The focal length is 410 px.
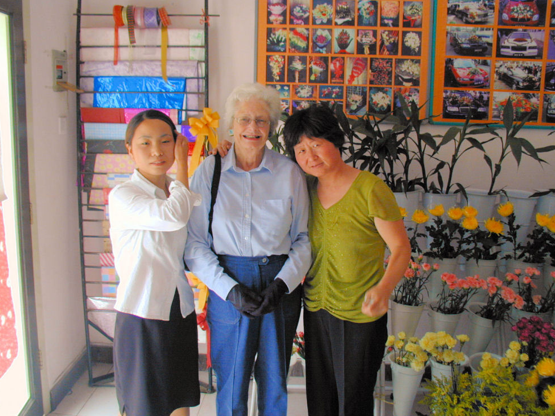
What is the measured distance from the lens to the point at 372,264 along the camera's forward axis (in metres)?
1.51

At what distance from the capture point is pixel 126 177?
250 cm

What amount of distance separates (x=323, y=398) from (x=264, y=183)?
34.7 inches

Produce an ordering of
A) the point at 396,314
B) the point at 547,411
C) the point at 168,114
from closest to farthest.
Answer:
the point at 547,411 → the point at 396,314 → the point at 168,114

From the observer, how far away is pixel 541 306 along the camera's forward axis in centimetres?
194

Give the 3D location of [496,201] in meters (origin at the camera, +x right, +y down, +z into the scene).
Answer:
(1.29, -0.04, 2.43)

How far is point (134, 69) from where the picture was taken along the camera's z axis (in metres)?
2.44

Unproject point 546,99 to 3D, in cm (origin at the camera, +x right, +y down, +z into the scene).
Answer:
(160, -65, 245)

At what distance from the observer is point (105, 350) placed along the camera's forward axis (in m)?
2.75

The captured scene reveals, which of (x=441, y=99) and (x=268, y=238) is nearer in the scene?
(x=268, y=238)

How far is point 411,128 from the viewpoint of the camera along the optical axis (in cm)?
224

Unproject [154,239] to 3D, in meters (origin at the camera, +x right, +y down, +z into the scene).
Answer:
(-0.42, 0.11, 1.42)

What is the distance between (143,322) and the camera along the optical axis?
145cm

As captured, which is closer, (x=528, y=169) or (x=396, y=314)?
(x=396, y=314)

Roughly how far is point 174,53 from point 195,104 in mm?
319

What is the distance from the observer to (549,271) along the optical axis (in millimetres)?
1998

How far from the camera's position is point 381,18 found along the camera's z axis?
2.44 metres

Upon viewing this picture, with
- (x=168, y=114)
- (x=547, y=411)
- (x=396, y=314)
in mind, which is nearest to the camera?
(x=547, y=411)

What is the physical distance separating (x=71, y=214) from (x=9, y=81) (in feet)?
2.78

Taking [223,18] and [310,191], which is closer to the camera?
[310,191]

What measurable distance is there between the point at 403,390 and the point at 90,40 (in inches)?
99.2

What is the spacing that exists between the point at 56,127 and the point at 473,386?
2385 mm

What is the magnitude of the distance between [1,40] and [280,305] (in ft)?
5.70
